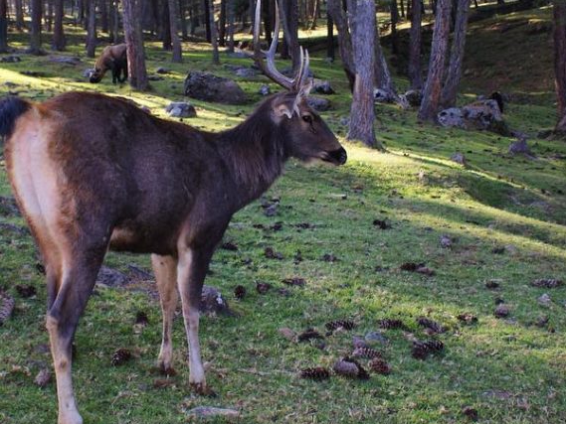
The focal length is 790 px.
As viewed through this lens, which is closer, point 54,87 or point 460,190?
point 460,190

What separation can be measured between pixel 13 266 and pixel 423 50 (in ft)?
147

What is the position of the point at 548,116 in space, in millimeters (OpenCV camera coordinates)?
(10711, -3887, 32797)

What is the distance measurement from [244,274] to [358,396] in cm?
280

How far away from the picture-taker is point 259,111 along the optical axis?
7444mm

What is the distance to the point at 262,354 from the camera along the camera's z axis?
275 inches

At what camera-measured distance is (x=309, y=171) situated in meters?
15.4

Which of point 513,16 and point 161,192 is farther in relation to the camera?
point 513,16

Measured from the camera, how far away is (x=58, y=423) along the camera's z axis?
523 centimetres

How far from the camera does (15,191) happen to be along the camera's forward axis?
5451 millimetres

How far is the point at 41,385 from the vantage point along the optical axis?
585 cm

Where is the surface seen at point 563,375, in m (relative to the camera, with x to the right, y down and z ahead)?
(2.44, 1.43, 7.18)

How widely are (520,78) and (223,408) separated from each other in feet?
134

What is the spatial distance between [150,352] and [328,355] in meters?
1.57

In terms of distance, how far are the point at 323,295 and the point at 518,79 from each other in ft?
125

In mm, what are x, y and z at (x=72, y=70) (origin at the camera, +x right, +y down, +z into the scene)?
(-8354, -5635, 30611)

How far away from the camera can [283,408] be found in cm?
606

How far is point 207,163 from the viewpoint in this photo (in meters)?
6.45

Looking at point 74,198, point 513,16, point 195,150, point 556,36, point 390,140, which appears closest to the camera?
point 74,198

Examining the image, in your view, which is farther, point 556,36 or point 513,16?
point 513,16

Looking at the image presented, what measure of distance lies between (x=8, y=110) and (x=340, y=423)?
3.28m

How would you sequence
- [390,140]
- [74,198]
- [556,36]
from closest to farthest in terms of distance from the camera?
[74,198]
[390,140]
[556,36]

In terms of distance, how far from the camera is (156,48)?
46683mm
